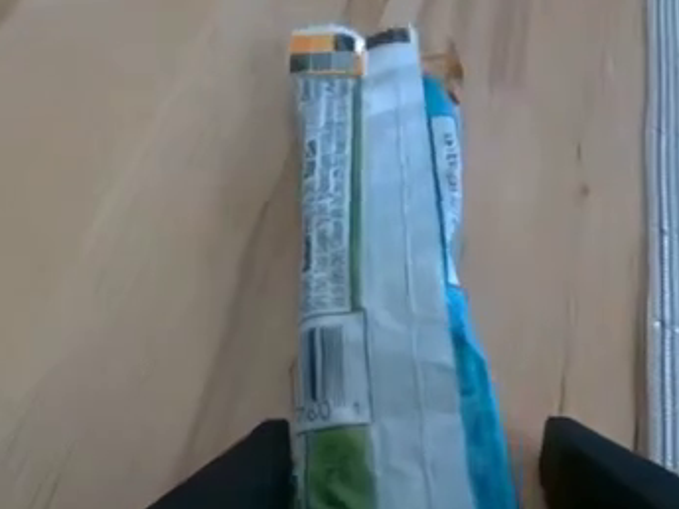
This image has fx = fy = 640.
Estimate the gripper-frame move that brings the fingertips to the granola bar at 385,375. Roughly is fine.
1 cm left, 2 cm up and 1 cm back
